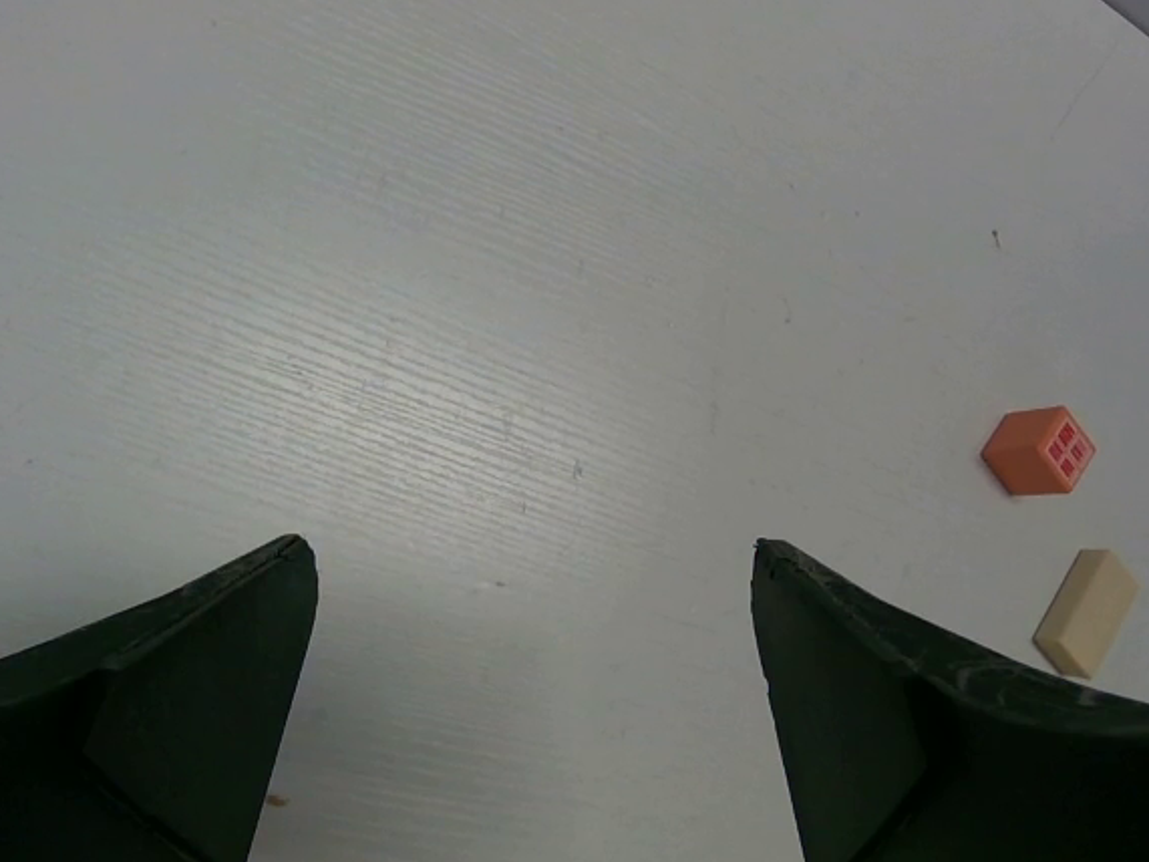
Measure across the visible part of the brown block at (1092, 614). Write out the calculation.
Actual size ≈ 3.3 cm
Edges: (1054, 596), (1117, 627)
Size in the image = √((1117 − 1054)² + (627 − 596)²) = 70 px
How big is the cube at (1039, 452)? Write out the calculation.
Actual size ≈ 4.1 cm
Edges: (1035, 408), (1043, 495)
Size in the image = √((1043 − 1035)² + (495 − 408)²) = 87 px
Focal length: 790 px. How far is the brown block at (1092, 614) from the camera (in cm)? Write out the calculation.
Distance from the camera = focal length × actual size / size in the image = 790 × 3.3 / 70 = 37.2 cm
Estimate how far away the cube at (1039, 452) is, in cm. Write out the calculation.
Distance from the camera = focal length × actual size / size in the image = 790 × 4.1 / 87 = 37.2 cm
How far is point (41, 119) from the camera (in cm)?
24.3
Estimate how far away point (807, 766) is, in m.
0.116
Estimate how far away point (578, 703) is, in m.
0.296
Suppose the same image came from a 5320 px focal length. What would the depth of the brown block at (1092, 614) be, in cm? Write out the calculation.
Distance from the camera = focal length × actual size / size in the image = 5320 × 3.3 / 70 = 250.8 cm
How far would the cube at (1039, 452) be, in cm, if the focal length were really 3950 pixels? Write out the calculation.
Distance from the camera = focal length × actual size / size in the image = 3950 × 4.1 / 87 = 186.1 cm
